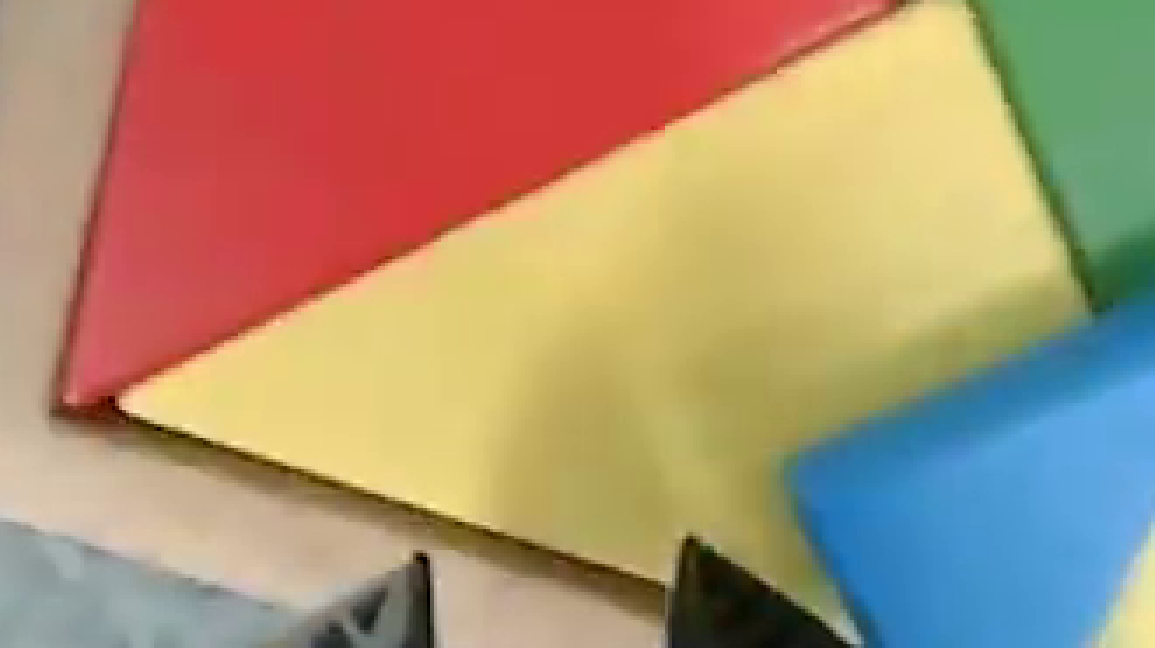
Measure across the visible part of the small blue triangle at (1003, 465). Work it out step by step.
Actual size ≈ 2.0 cm
Edge pixels: (896, 410), (1148, 539)
Size in pixels = √((1148 − 896)² + (539 − 410)²) = 283 px
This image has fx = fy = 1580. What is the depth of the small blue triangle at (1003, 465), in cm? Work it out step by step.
Depth = focal length × actual size / size in pixels = 1580 × 2.0 / 283 = 11.2 cm
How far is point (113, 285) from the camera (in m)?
0.121
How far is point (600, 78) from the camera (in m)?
0.114
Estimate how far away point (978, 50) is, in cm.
11.3
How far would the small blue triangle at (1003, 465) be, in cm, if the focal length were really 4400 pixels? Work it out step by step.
Depth = focal length × actual size / size in pixels = 4400 × 2.0 / 283 = 31.1 cm
